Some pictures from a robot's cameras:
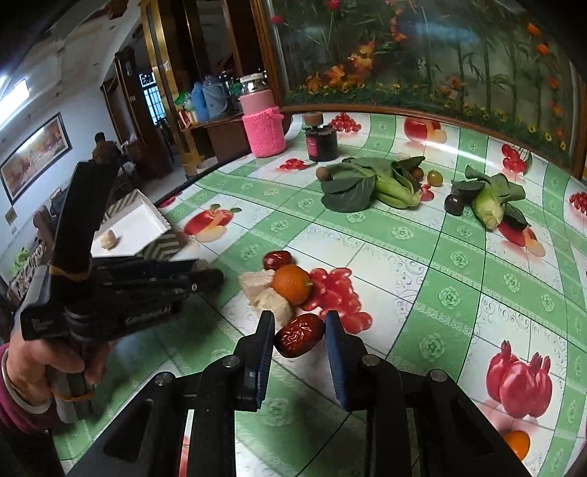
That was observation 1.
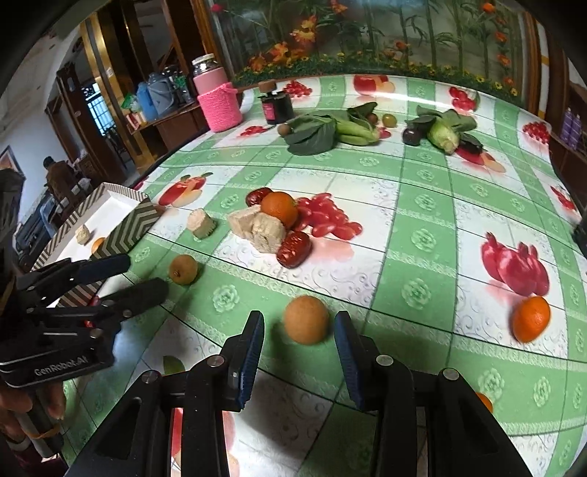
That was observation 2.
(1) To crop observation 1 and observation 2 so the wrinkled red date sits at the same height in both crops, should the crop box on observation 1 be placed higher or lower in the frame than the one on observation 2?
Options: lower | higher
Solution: lower
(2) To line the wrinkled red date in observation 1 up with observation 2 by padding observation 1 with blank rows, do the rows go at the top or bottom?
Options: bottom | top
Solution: bottom
